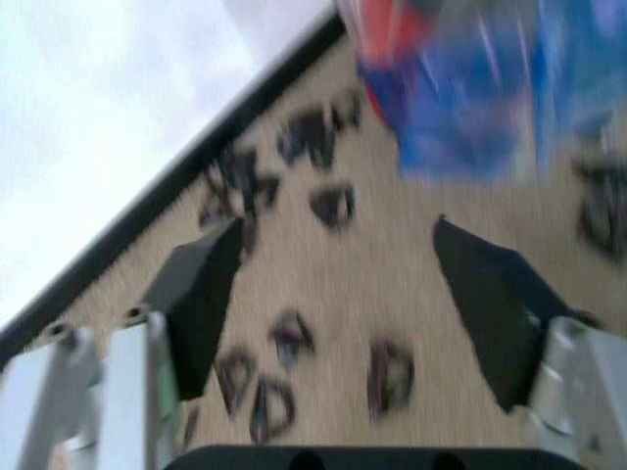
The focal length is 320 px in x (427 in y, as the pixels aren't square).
The distance from the camera to point (x=43, y=295) is 0.501 metres.
Of point (x=91, y=242) and point (x=413, y=258), the more remote from the camera is point (x=91, y=242).
As far as I can tell, point (x=552, y=166) is 0.396 metres from the camera.
Of the pair point (x=123, y=84) and point (x=142, y=216), the one farther out is point (x=142, y=216).
The camera sees point (x=28, y=120) at a depth of 0.363 metres.
